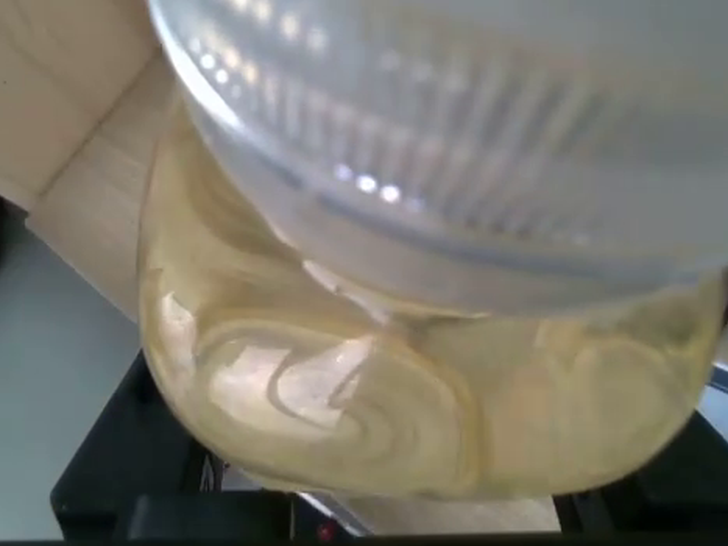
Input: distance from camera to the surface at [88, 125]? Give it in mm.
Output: 579 mm.
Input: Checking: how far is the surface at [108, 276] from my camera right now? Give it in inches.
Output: 19.9 in.
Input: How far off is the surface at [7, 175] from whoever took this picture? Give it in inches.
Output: 21.0 in.
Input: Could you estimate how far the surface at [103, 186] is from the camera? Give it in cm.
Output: 55.8 cm.
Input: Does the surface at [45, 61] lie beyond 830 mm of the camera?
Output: No.
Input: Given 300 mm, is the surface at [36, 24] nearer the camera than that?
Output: No.
